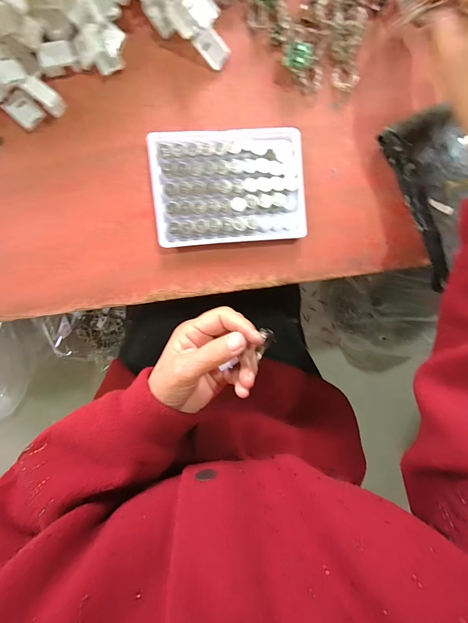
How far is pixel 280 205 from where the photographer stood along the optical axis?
0.276 meters

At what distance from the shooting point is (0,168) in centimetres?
25.6

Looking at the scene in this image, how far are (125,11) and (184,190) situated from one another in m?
0.151

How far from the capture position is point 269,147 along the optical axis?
0.880 ft

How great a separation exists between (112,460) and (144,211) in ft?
0.706

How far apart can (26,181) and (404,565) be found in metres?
0.389

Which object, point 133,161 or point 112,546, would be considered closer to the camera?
point 112,546

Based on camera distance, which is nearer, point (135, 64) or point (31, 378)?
point (135, 64)

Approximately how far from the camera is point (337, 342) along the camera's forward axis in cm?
88.3

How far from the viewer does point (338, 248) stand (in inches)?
11.70

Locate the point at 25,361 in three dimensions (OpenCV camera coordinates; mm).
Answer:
(-457, 110, 678)

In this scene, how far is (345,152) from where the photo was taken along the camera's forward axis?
0.289 metres

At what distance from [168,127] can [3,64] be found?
12.4 centimetres

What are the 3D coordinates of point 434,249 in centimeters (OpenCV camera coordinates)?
(19.7, -6.1, 30.3)

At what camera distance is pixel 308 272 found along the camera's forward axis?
0.968 ft

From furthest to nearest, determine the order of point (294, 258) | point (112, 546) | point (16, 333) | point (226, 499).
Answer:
1. point (16, 333)
2. point (294, 258)
3. point (226, 499)
4. point (112, 546)

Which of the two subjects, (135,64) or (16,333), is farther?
(16,333)

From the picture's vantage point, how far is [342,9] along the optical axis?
0.851 feet

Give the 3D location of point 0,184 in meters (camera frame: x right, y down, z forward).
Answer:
(-0.194, -0.106, 0.256)

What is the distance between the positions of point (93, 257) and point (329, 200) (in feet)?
0.727

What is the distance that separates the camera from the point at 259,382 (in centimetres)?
39.6

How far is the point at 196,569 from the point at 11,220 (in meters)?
0.297

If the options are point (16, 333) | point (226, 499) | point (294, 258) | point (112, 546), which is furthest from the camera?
point (16, 333)
